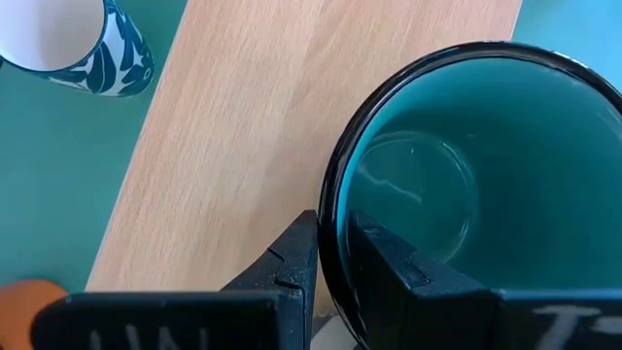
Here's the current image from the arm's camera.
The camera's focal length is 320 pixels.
### By how much should the gripper move forward to bring its tips level with the teal mug @ (476, 159)? Use cm. Number only.
5.2

### would 30 centimetres of forward travel leave the gripper short of the white blue-edged mug @ (72, 40)
No

### Measure the sideways offset of the teal mug @ (476, 159) from the jaws. Use cm. Number only. Count right as positive.
7.2

### Before approaching the white blue-edged mug @ (72, 40), how far must I move horizontally and vertically to be lined up? Use cm. Number only. Use signs: + is right and down.
[-17.8, -6.7]

